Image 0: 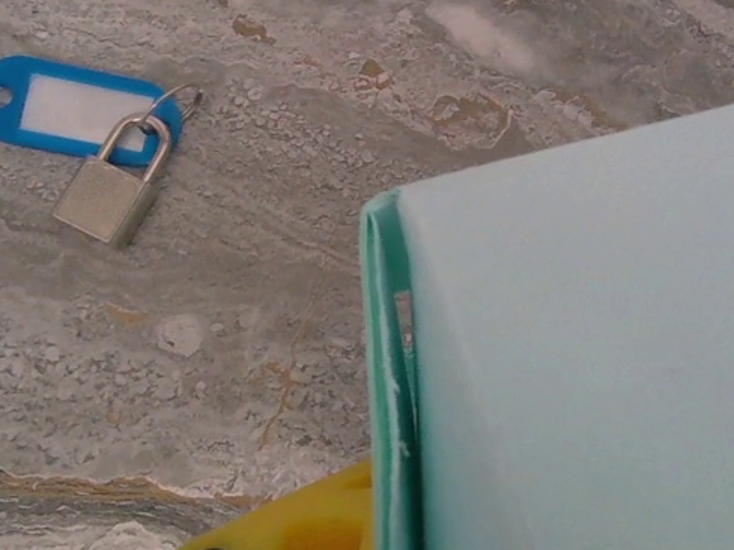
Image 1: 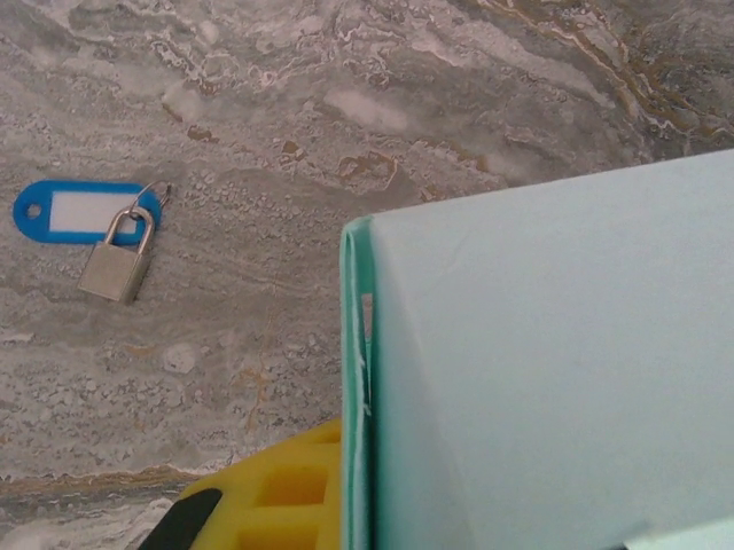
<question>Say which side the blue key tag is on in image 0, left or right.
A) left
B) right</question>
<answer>A</answer>
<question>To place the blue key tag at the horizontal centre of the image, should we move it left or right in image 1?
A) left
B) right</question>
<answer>B</answer>
